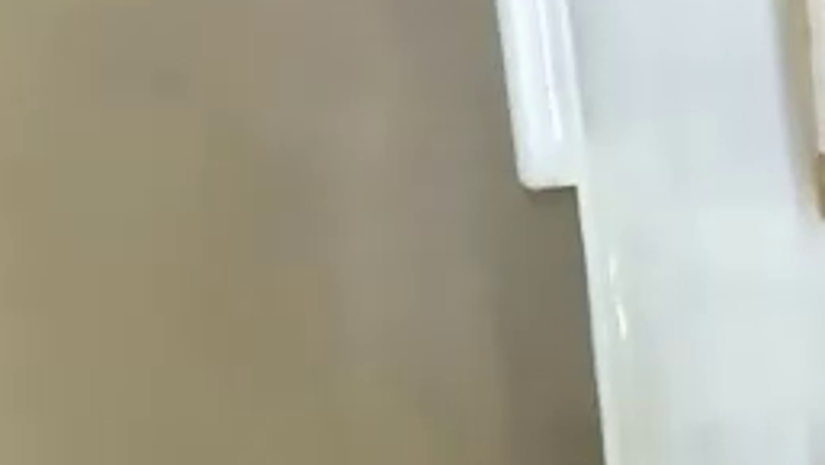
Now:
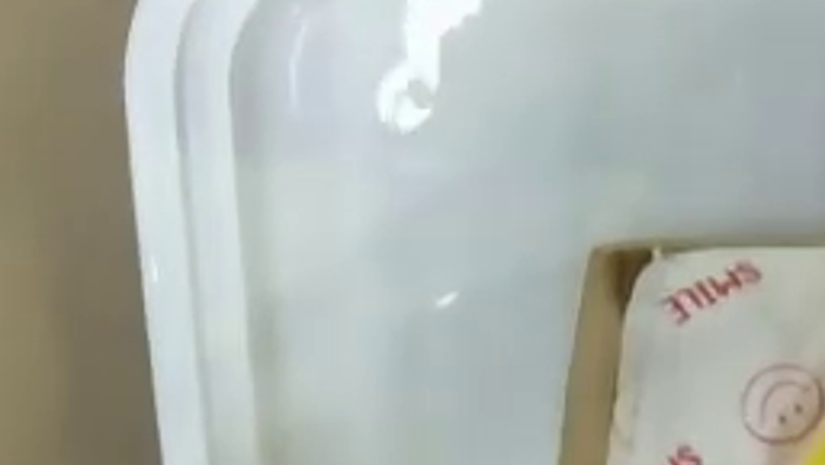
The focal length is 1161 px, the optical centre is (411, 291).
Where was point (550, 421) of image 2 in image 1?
out of view
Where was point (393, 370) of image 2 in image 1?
out of view
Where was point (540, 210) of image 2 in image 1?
out of view
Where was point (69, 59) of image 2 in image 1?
out of view
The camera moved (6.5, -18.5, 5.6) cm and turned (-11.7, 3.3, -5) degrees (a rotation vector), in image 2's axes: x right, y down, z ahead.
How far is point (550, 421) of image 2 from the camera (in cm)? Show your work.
In image 1: out of view, so can't triangulate
Estimated depth ≈ 23.9 cm
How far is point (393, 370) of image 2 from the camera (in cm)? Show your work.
In image 1: out of view, so can't triangulate
Estimated depth ≈ 23.8 cm
